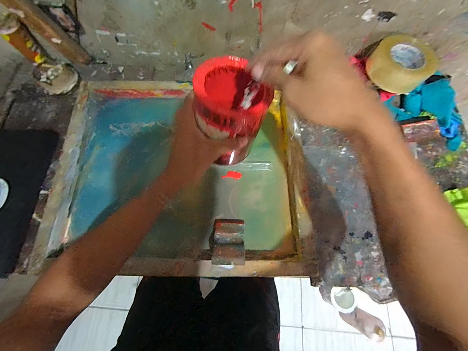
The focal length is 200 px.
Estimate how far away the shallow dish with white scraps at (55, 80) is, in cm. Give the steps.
Edges: (34, 77), (79, 77)
Real size ~ 12.3 cm
Size in pixels = 79 - 34 = 45 px
Depth = focal length * real size / size in pixels = 200 * 12.3 / 45 = 54.7 cm
